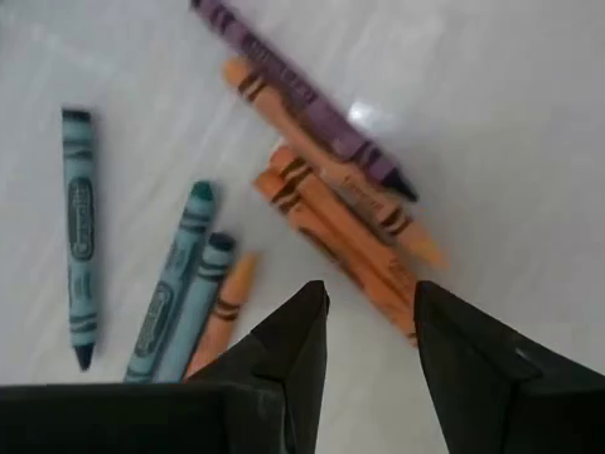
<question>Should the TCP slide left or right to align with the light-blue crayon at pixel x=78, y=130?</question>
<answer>left</answer>
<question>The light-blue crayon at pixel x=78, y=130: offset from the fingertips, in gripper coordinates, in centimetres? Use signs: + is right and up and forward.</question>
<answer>(-9.4, 4.1, 3.9)</answer>
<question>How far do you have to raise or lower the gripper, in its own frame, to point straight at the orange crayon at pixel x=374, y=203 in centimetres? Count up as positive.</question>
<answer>2.2</answer>
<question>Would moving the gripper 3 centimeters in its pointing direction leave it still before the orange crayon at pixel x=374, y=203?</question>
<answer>nope</answer>
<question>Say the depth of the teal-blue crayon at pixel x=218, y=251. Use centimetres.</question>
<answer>13.0</answer>
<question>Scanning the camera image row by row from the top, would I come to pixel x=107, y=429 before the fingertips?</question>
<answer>nope</answer>
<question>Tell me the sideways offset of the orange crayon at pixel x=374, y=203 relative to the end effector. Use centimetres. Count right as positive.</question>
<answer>0.2</answer>
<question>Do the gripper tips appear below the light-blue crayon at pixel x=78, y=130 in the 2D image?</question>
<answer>yep</answer>
